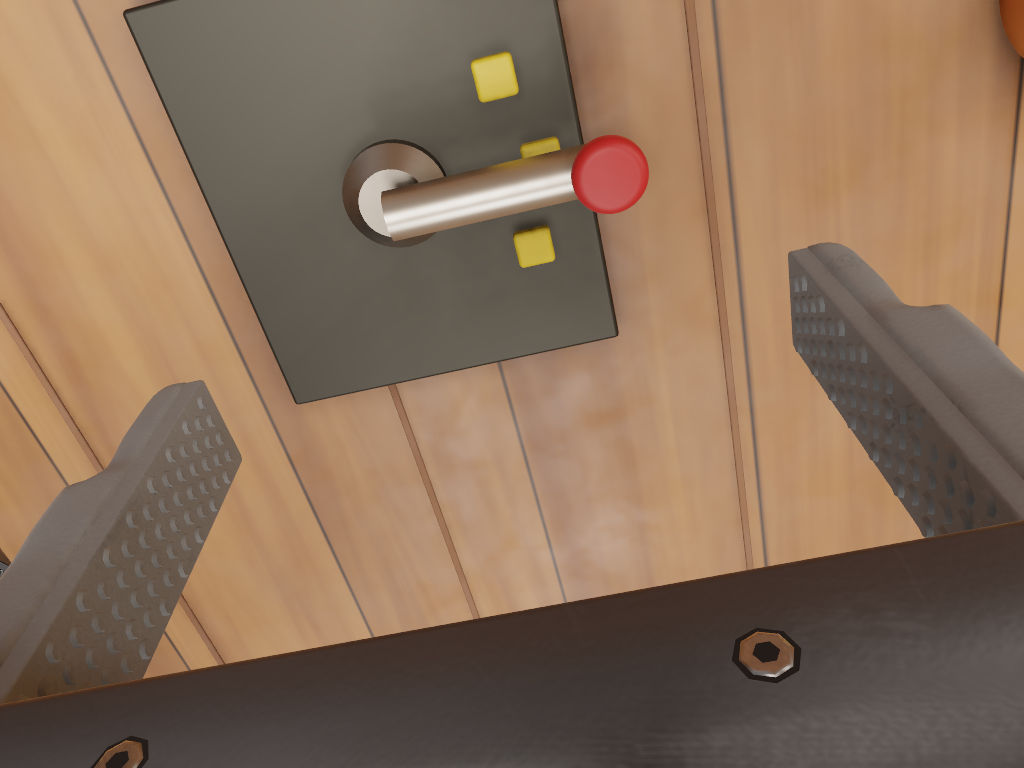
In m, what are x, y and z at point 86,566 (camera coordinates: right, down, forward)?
(-0.058, 0.025, 0.109)

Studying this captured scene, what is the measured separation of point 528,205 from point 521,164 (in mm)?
15

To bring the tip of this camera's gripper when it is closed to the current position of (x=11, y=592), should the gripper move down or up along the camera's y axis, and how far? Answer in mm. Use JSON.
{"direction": "down", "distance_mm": 32}

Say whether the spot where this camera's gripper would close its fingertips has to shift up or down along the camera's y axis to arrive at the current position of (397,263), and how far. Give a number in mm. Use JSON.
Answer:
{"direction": "up", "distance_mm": 49}

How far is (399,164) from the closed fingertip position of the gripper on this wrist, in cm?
18.6

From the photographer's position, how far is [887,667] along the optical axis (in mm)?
54

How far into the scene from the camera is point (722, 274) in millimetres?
366

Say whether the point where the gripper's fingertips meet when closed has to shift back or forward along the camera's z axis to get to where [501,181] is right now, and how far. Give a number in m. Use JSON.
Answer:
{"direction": "forward", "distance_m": 0.141}

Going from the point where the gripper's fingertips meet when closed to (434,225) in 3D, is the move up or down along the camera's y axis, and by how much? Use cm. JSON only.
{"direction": "up", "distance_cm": 5.6}

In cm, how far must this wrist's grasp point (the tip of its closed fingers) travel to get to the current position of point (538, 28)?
19.9

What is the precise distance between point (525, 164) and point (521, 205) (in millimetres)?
15

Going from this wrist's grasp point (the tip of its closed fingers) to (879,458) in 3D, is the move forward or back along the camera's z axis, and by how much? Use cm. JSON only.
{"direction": "back", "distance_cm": 3.8}

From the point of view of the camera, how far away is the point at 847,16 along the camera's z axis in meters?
0.313

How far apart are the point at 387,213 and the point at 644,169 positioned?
0.096 meters

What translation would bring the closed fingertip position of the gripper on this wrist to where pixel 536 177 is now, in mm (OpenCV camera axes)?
(12, -72, 140)

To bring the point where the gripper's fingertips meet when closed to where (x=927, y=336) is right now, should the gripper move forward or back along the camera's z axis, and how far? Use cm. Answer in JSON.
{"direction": "back", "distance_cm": 4.5}

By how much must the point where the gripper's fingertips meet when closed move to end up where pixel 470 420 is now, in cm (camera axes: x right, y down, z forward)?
(-1.8, 2.3, 25.4)

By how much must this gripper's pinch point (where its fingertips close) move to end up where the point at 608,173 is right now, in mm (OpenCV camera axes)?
(37, -71, 131)

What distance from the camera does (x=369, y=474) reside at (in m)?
0.423

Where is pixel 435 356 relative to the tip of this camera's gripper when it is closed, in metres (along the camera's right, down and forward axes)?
(-0.033, -0.009, 0.221)
